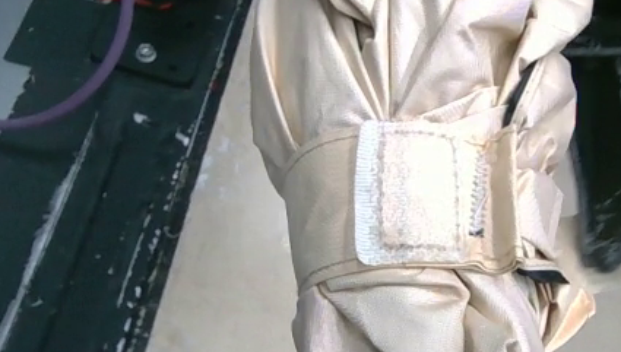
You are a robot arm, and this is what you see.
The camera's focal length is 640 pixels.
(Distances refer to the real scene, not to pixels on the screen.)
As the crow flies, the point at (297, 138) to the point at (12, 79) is 389 millimetres.
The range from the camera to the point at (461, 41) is 116 millimetres.
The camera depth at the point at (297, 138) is 121 millimetres.
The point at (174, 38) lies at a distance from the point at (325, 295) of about 415 millimetres.
